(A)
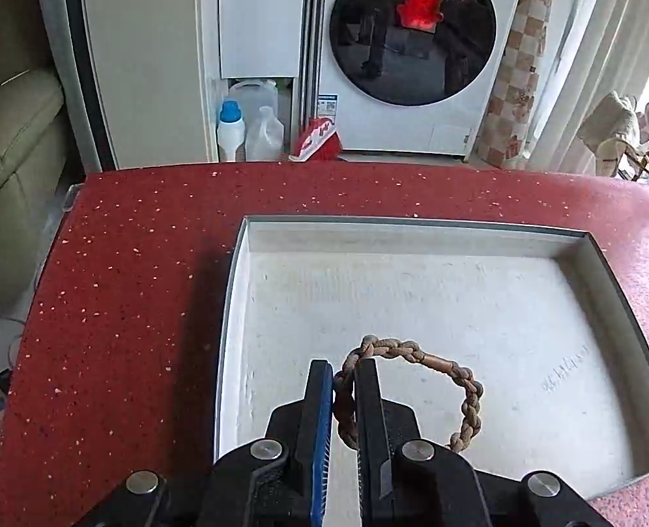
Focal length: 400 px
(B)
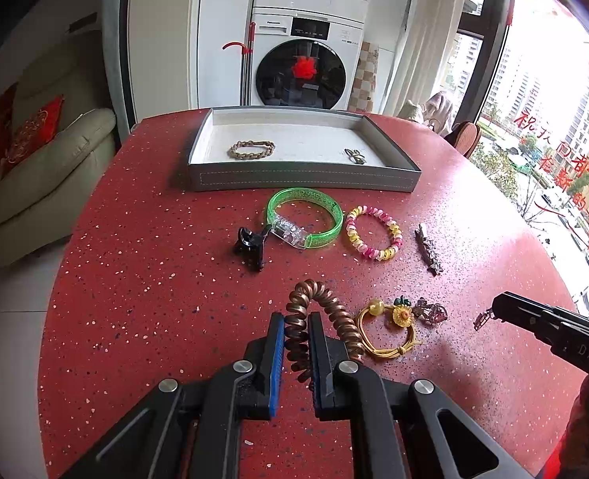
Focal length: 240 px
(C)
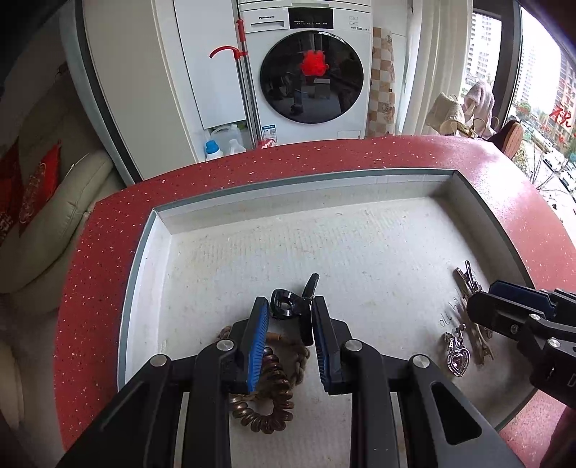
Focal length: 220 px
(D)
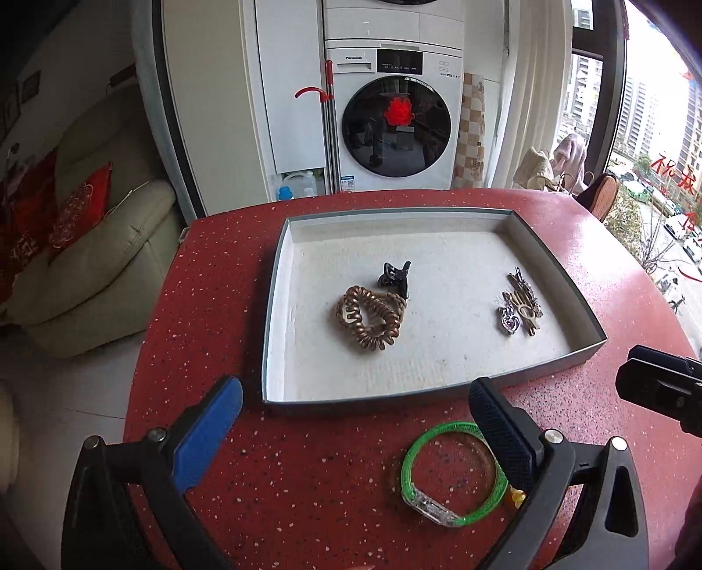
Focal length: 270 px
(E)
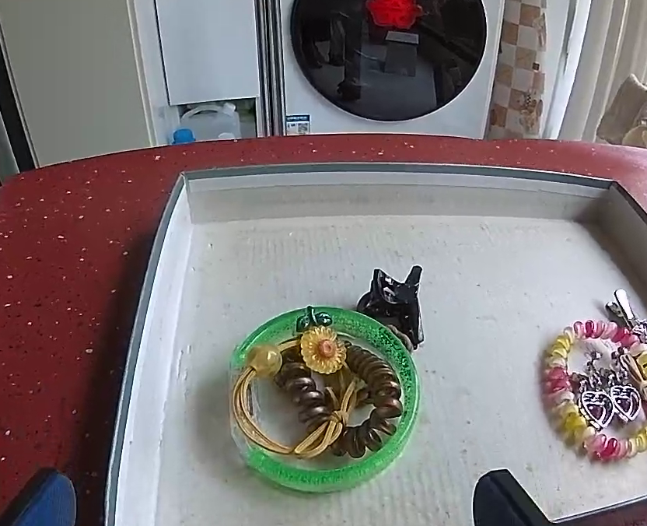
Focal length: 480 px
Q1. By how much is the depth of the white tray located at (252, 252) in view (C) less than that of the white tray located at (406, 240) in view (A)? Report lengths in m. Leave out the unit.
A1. 0.127

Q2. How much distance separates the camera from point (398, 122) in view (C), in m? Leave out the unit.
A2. 1.073

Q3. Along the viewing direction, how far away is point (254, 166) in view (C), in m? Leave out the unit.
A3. 0.243

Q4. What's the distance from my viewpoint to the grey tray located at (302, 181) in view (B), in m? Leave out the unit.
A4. 0.270

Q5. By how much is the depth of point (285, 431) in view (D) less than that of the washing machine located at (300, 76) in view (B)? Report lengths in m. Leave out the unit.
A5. 0.920

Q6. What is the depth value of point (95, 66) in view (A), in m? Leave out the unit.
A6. 0.713

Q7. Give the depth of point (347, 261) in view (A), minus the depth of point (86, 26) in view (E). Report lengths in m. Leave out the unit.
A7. -0.407

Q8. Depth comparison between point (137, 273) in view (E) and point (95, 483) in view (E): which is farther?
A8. point (137, 273) in view (E)

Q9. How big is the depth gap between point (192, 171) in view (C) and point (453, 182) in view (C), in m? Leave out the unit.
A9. 0.076

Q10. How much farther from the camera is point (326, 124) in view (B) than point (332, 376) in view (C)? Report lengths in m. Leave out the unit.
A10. 0.356

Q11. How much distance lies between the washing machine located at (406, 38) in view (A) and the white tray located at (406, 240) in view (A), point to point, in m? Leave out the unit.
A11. 0.957

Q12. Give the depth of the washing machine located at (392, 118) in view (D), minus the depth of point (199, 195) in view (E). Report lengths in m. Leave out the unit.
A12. 0.683

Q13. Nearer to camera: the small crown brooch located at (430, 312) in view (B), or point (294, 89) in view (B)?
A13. small crown brooch located at (430, 312) in view (B)

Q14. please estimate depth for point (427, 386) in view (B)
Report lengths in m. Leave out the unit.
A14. 0.060

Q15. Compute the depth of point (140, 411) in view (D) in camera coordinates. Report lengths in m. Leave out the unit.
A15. 0.173

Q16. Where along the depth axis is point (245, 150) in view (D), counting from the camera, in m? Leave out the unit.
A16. 0.732

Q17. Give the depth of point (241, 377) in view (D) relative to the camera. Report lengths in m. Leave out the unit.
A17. 0.201

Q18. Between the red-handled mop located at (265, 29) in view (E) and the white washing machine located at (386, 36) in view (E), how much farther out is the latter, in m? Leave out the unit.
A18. 0.210

